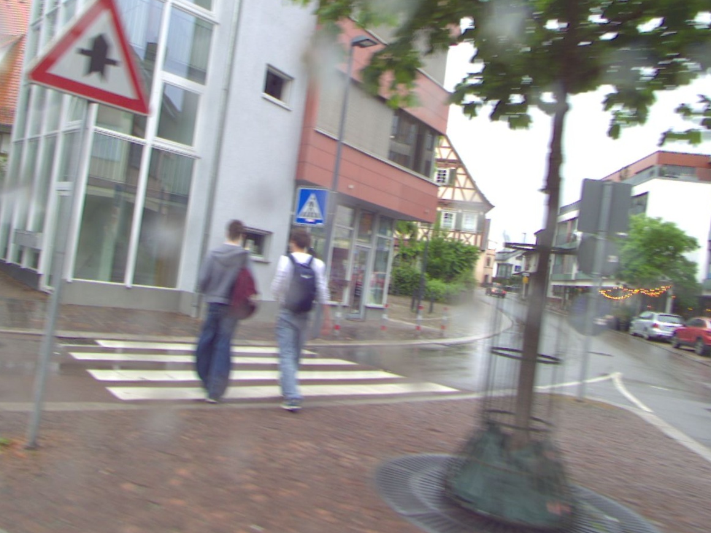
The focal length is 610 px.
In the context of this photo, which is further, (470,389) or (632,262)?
(632,262)

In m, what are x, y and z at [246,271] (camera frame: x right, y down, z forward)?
(-1.12, 0.04, 6.10)

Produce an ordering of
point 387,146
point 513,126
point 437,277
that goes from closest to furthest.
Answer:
point 513,126
point 387,146
point 437,277

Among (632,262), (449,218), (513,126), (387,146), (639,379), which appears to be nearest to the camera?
(513,126)

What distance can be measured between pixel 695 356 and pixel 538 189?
81.5ft

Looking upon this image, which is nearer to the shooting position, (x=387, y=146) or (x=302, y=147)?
(x=302, y=147)

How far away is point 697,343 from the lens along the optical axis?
88.2ft

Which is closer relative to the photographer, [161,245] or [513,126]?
[513,126]

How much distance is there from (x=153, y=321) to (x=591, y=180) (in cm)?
789

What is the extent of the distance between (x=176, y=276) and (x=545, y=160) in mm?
10836

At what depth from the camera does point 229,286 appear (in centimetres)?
602

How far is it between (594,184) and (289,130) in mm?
7537

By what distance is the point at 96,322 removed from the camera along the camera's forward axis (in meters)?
10.2

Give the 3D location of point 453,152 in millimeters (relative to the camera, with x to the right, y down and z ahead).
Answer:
(6784, -7750, 43271)

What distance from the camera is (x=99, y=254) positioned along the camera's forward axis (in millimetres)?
12817

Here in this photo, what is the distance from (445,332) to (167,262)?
8.30 meters

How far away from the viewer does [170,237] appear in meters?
14.4

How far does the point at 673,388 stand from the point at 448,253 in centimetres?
2722

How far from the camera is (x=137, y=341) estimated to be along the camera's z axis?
9315 millimetres

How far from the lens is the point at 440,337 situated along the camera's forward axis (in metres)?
17.8

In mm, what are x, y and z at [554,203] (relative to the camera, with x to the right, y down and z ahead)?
(1355, -419, 4290)

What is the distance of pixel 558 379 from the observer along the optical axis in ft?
13.7

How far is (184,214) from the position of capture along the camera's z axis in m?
13.6
